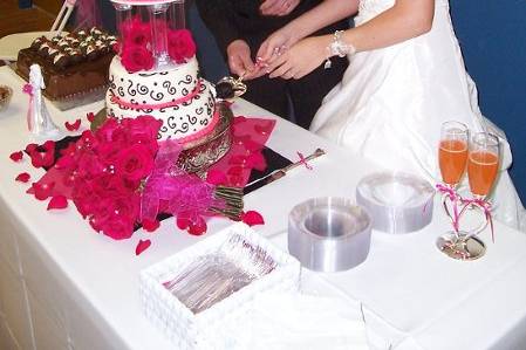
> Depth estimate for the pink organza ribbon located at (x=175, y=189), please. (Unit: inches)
about 89.6in
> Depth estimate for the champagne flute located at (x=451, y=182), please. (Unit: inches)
about 88.9in
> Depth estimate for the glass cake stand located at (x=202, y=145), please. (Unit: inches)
about 94.6in
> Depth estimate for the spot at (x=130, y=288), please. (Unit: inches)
about 83.4in
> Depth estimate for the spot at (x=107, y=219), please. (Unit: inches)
about 87.4in
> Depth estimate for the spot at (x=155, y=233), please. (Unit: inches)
about 89.8in
